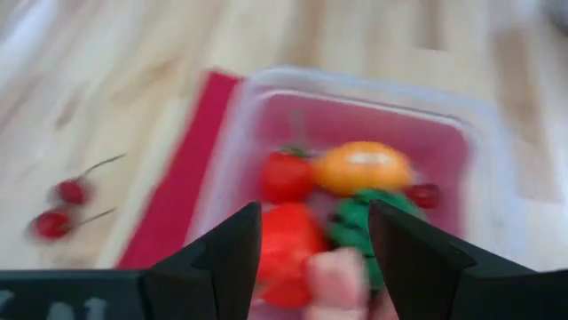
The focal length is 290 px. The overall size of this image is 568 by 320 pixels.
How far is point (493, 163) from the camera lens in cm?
25.0

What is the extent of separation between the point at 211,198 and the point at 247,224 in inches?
3.11

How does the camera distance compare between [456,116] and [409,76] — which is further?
[409,76]

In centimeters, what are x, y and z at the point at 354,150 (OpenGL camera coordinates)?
(4.9, 0.9, -21.0)

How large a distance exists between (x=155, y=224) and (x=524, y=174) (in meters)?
0.306

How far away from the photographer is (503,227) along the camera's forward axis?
22.7 centimetres

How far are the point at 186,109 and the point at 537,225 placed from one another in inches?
12.28

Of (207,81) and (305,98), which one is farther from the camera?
(207,81)

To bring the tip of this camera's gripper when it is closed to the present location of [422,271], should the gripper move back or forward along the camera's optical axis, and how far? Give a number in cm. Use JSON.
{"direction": "back", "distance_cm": 3.9}

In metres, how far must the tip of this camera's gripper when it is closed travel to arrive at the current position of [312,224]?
0.069

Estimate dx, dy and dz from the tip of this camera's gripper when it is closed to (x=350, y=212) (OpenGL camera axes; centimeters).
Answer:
(2.8, -1.1, -6.2)

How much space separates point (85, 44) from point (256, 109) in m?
0.239

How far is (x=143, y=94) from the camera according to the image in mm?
272

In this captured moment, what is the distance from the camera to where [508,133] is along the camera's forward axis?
0.868 feet

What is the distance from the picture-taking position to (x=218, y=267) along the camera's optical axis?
6.1 centimetres

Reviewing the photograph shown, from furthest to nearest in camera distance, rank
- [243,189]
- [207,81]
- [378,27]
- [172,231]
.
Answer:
[378,27]
[207,81]
[172,231]
[243,189]

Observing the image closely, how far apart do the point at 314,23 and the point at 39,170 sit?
0.298 metres

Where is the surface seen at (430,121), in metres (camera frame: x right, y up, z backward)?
(0.100, 0.029, -0.198)

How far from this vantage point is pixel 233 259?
71 millimetres

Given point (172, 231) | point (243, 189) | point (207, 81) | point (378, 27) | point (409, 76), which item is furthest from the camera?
point (378, 27)

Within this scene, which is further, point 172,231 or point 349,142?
point 349,142

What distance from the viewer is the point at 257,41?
30.6cm

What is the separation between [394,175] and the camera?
0.204 m

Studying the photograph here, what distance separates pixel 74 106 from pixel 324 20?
0.269 metres

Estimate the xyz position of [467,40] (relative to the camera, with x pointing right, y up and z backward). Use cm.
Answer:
(20.0, 13.5, -31.5)

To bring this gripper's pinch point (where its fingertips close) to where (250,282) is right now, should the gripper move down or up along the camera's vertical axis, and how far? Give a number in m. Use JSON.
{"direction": "down", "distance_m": 0.017}

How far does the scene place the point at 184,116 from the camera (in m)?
0.263
